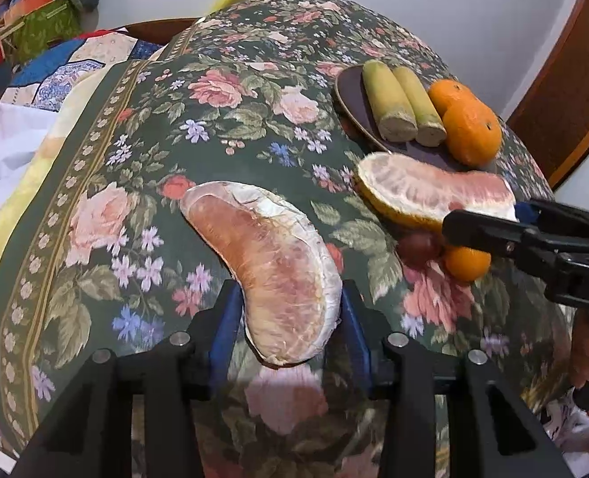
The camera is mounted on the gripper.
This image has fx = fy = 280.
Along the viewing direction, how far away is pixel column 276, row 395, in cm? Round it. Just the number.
10
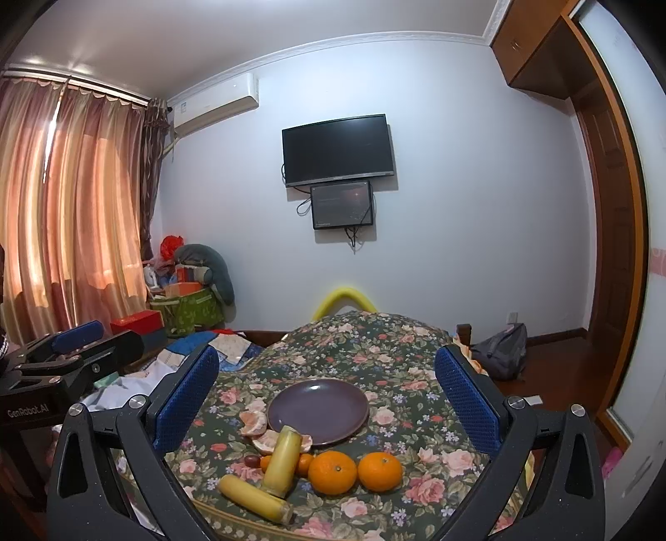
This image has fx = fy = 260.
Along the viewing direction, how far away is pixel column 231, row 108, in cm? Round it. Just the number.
165
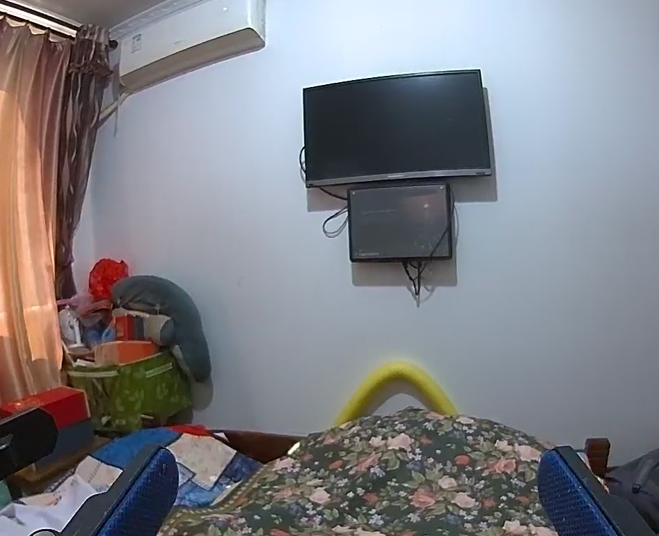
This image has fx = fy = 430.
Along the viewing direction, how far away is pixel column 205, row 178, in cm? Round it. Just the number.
196
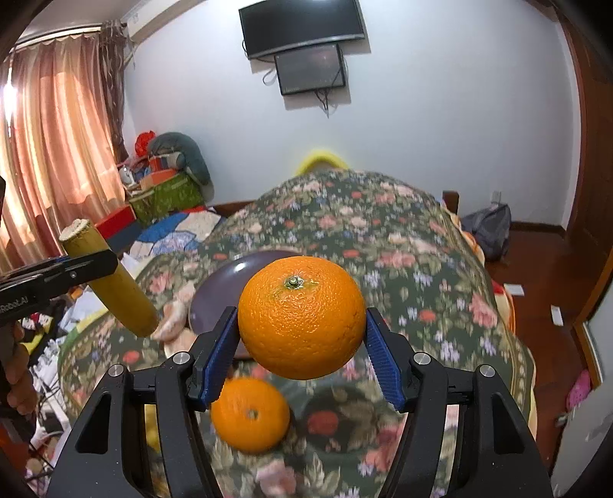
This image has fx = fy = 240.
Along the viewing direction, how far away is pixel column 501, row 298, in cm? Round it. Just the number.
32
